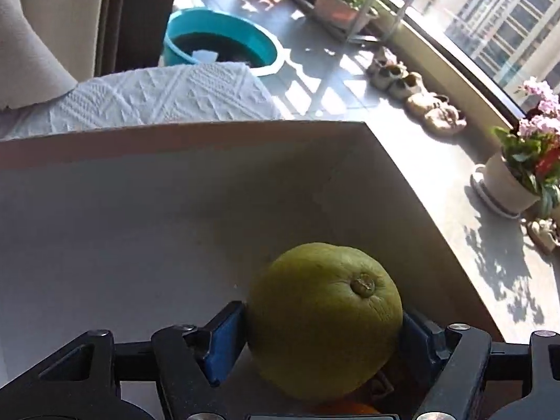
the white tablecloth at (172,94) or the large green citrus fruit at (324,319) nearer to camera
the large green citrus fruit
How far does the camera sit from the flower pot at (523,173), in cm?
132.6 centimetres
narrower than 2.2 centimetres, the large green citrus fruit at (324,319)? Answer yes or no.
no
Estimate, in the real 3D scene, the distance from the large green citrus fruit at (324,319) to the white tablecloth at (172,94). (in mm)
208 millimetres
